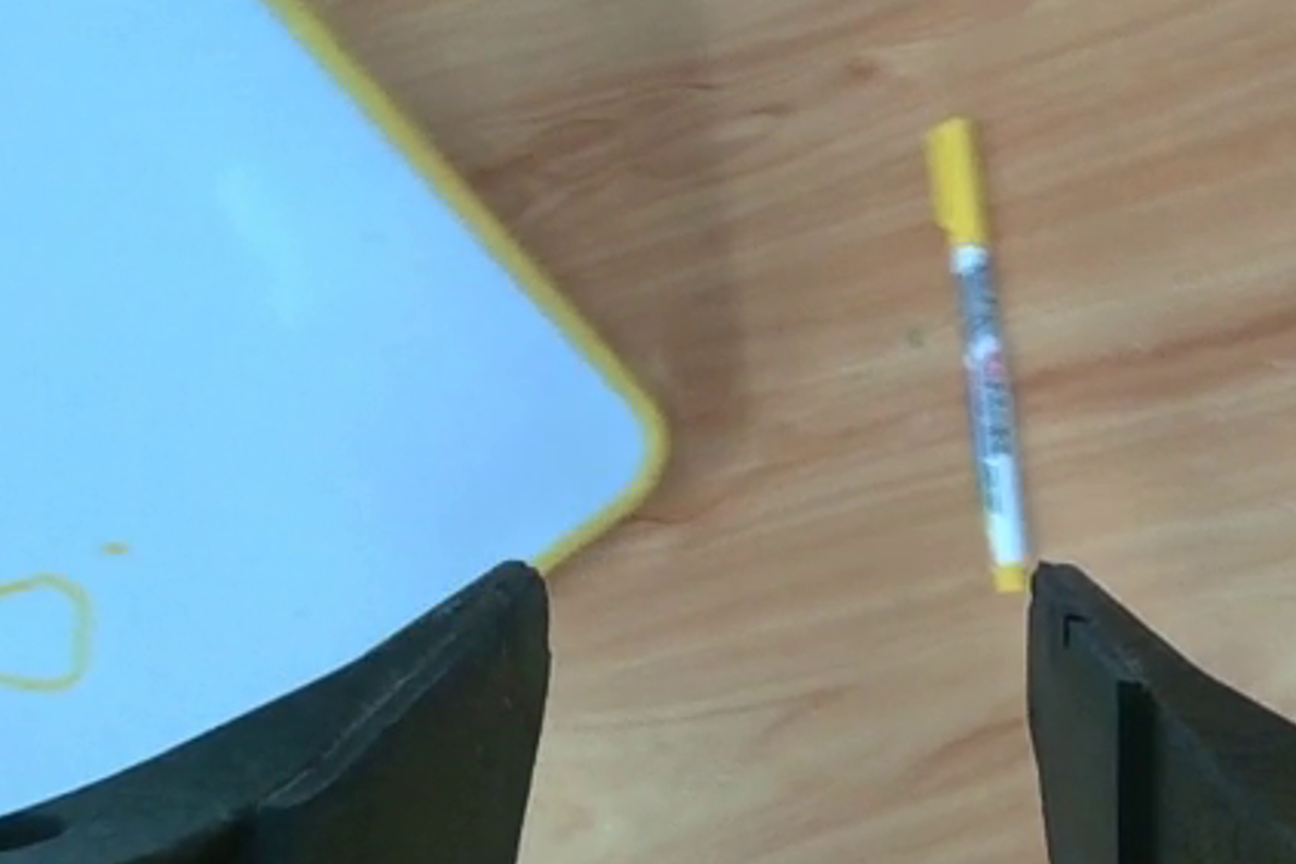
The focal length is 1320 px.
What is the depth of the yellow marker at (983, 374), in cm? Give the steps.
True size ≈ 13.9 cm
Edge pixels: (948, 121), (1013, 591)
Size in the image = √((1013 − 948)² + (591 − 121)²) = 474 px
Depth = focal length × true size / size in the image = 1320 × 13.9 / 474 = 38.7 cm
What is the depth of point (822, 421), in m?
0.387
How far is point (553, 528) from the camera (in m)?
0.359
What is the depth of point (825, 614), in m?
0.377
